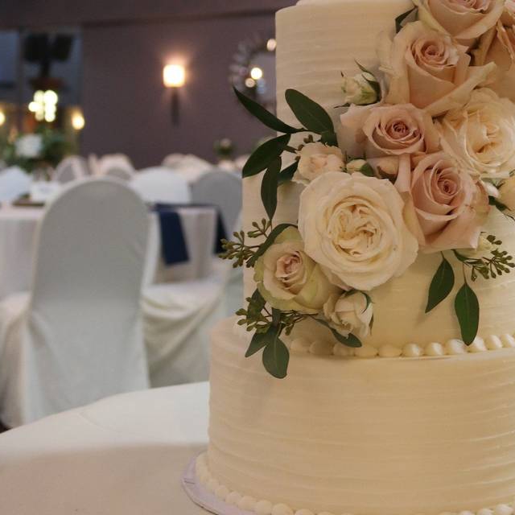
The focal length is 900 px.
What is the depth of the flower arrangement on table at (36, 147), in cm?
453.9
